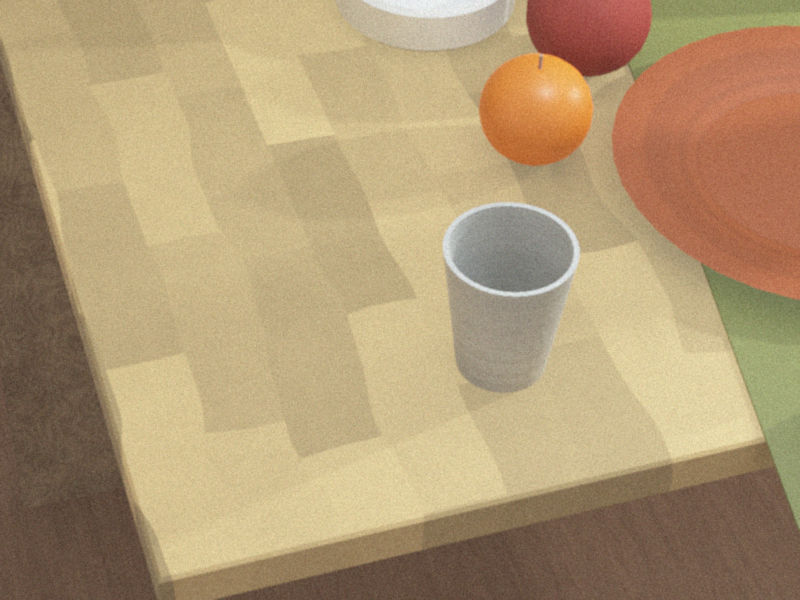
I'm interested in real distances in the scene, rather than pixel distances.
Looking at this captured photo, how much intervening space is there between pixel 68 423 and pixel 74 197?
95.2 centimetres

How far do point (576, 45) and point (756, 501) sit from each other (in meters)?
1.094

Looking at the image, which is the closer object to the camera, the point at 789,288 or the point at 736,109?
the point at 789,288

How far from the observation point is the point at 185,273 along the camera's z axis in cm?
119.4

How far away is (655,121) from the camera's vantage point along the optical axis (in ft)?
4.218

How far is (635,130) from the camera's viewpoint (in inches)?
50.22

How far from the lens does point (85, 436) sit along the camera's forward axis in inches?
85.85

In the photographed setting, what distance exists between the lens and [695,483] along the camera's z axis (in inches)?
44.22

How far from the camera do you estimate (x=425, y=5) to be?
1331mm

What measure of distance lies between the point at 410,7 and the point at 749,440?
1.286 ft

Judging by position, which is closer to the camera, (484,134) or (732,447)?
(732,447)

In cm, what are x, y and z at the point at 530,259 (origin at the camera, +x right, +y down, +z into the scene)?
(7.3, -2.3, 113.3)

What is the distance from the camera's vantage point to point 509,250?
44.61 inches

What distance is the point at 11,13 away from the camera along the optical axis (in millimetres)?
1369

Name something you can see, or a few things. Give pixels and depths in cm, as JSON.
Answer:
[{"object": "cup", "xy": [507, 260], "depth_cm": 113.7}]

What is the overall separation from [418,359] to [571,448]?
0.106 m

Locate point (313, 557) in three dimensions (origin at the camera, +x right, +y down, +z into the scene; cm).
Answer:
(-4.5, 13.5, 106.1)

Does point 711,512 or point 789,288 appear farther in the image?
point 711,512
